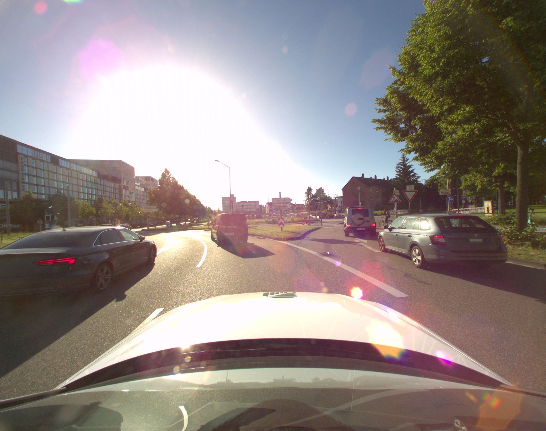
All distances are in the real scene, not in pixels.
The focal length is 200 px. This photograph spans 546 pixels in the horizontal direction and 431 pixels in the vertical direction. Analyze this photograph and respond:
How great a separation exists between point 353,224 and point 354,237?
1.06 meters

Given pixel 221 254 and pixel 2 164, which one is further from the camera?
pixel 2 164

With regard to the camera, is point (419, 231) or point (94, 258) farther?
point (419, 231)

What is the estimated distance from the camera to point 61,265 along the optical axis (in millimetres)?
3514

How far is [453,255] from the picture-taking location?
464 cm

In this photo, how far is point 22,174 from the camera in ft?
216

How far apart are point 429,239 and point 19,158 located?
106 m

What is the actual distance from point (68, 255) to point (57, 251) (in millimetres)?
167

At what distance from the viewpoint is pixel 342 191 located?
7222 cm

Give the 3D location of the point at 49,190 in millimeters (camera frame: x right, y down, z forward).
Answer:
(-84044, -8499, 75657)

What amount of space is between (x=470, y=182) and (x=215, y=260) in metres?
21.6

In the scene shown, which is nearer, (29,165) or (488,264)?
(488,264)

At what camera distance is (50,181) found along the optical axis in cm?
7602

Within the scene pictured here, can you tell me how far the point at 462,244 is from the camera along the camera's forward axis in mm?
4644

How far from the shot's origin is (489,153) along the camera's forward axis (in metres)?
9.30

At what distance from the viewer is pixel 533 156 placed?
28.2ft

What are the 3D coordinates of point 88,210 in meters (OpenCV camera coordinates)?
(-52.32, -1.12, 56.77)

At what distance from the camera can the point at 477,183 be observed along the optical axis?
50.8 ft

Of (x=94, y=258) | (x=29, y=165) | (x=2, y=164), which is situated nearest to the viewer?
(x=94, y=258)

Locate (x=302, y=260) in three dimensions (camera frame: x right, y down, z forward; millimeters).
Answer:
(850, 1496, 6749)

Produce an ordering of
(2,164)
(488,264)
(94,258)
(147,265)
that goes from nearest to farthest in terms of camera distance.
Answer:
(94,258), (488,264), (147,265), (2,164)

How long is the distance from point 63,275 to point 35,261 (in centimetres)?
44

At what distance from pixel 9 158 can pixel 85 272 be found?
97.7m
